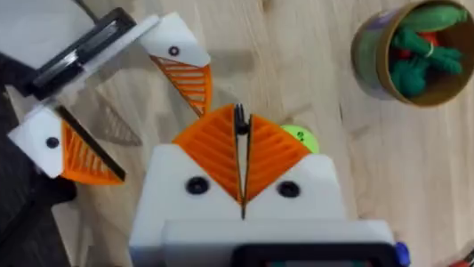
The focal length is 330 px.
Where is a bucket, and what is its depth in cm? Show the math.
Position in the image: (458, 36)
Edge pixels: (406, 5), (427, 105)
Span in the image = √((427 - 406)² + (105 - 5)²) = 102 px
Physical span ≈ 13.8 cm
Distance from the camera = focal length × physical span / span in the image = 330 × 13.8 / 102 = 44.6 cm
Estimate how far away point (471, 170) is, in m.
0.578
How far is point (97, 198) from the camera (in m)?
0.466
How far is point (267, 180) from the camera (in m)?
0.141
